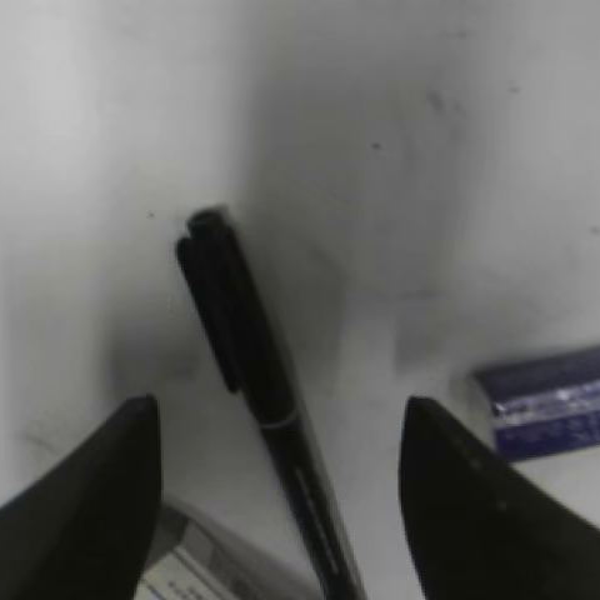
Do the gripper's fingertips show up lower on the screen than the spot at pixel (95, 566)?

no

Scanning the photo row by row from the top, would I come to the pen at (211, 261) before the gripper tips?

yes

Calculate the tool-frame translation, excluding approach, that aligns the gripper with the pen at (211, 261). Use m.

0.015 metres to the left, then 0.031 metres up

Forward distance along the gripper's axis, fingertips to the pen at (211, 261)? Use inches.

1.0 inches

